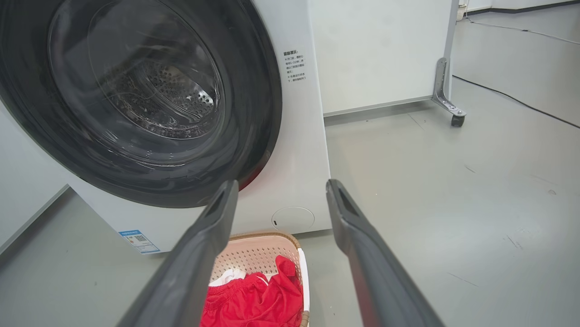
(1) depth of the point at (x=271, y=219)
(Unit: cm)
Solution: Around 57.8 centimetres
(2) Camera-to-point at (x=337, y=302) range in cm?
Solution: Around 47.9 centimetres
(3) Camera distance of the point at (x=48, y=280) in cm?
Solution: Around 74.8 centimetres
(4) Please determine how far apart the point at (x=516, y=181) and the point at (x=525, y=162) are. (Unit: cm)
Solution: Around 11.0 centimetres
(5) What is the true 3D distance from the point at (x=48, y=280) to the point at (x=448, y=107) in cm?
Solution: Around 167.4 centimetres
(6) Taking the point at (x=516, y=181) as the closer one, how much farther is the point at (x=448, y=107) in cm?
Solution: Around 32.2 centimetres
